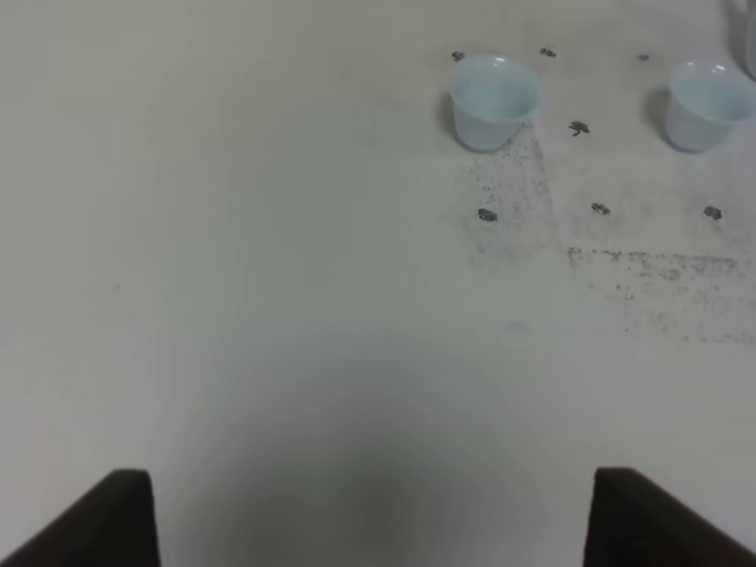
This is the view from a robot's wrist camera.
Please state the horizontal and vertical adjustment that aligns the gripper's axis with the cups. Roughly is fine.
83 millimetres right and 6 millimetres up should do it.
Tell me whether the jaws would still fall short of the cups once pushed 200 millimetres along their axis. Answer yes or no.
Yes.
